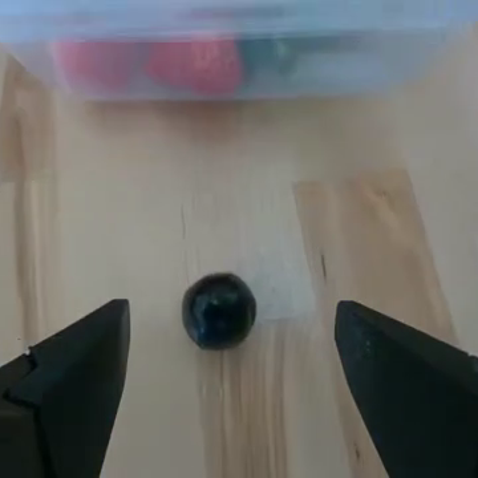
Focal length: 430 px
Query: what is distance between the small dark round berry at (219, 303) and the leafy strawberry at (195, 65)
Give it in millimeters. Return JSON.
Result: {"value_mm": 78}
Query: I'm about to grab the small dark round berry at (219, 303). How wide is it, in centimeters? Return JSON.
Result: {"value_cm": 2.3}
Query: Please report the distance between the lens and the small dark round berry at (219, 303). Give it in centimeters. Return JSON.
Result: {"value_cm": 13.3}
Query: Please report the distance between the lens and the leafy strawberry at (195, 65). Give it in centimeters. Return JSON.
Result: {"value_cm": 14.2}
